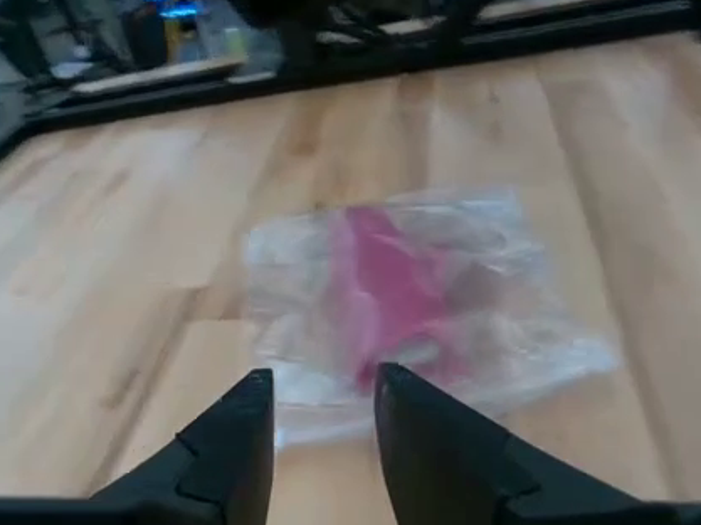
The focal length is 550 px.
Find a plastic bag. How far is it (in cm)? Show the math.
Position in the image: (402, 281)
Opposite edges: (257, 342), (550, 285)
Size in pixels = √((550 − 257)² + (342 − 285)²) = 298 px
Actual size ≈ 15.7 cm
Depth = focal length × actual size ÷ size in pixels = 550 × 15.7 ÷ 298 = 29.0 cm
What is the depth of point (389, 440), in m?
0.095
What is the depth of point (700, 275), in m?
0.260
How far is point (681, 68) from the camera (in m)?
0.423
